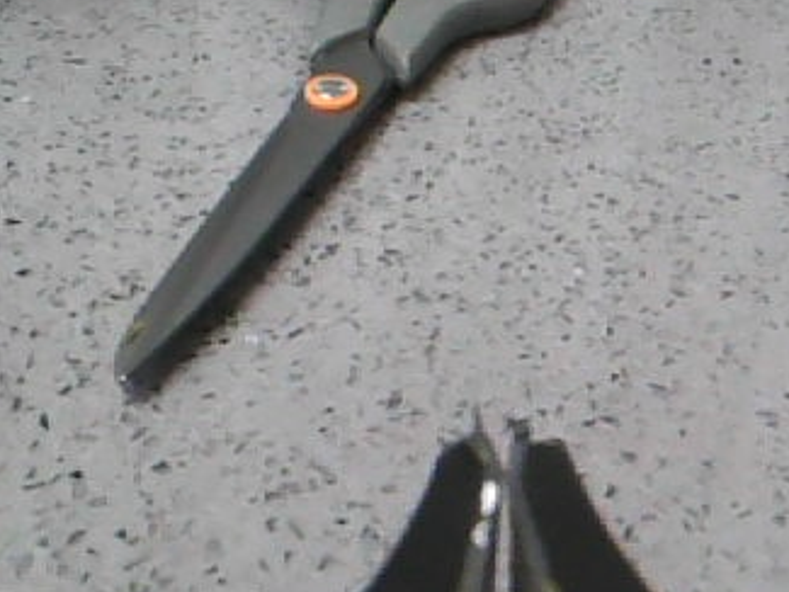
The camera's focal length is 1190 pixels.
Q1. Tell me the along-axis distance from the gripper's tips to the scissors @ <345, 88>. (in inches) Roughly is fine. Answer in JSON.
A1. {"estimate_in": 5}

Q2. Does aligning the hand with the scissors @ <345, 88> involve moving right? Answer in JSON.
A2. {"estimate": false}

